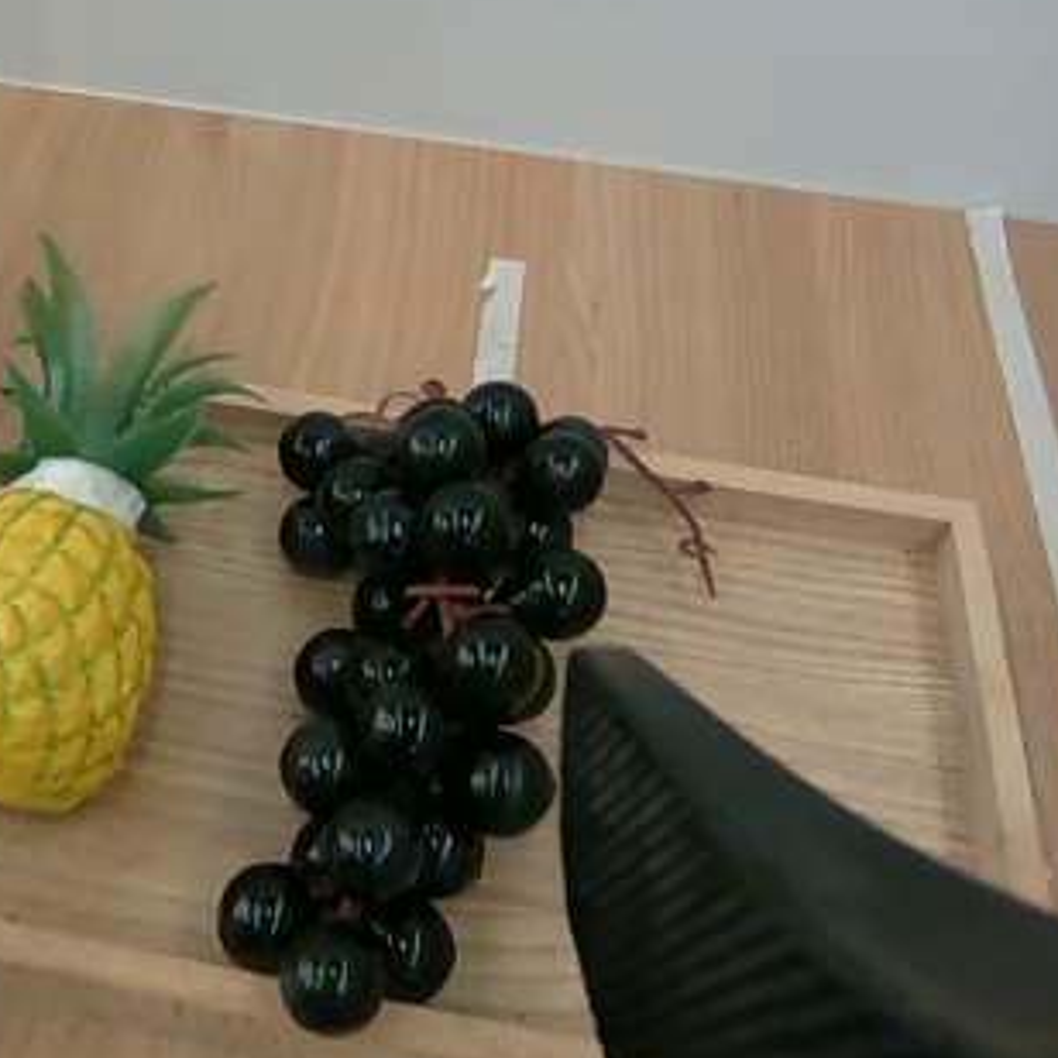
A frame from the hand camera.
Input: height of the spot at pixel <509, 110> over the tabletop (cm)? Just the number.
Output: 1.6
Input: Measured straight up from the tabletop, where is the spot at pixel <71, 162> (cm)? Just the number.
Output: 0.0
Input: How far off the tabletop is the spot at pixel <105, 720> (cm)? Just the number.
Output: 4.6
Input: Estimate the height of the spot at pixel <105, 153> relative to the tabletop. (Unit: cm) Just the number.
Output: 0.0
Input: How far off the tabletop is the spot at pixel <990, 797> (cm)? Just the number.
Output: 2.0
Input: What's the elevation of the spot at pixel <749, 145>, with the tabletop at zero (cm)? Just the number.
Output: 1.5
